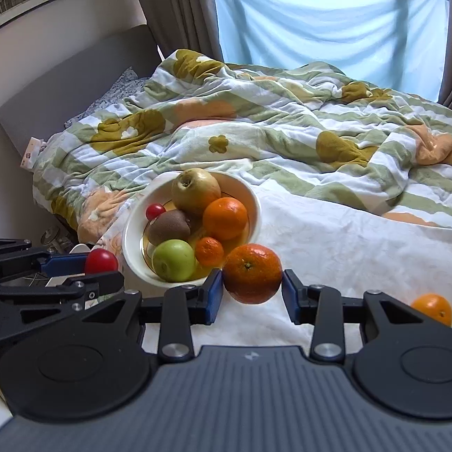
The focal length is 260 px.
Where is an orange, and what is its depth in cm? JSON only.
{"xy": [251, 270], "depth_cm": 12.6}
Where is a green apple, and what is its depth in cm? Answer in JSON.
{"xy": [174, 263], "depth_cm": 27.9}
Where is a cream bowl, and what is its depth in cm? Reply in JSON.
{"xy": [157, 192], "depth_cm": 38.7}
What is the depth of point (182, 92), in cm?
100.0
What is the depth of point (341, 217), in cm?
35.0
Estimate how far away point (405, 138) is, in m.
0.644
